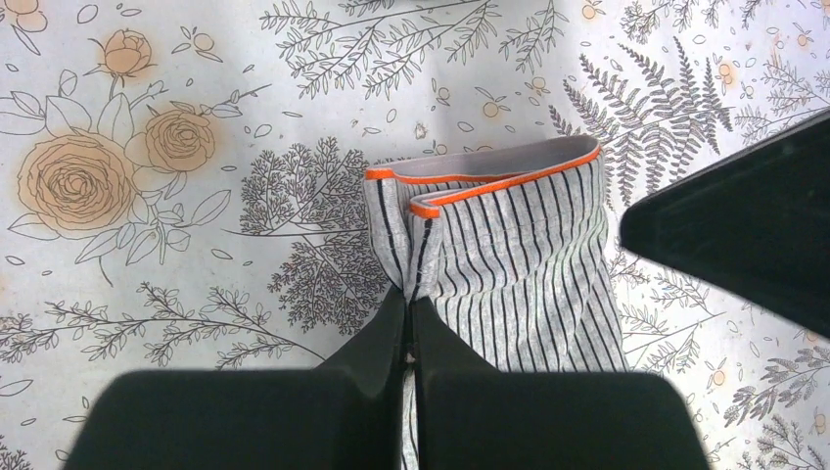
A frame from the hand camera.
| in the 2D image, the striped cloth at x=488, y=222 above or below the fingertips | above |
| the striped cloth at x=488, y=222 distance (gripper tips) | 4.1 centimeters |
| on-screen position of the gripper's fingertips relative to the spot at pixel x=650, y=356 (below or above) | above |
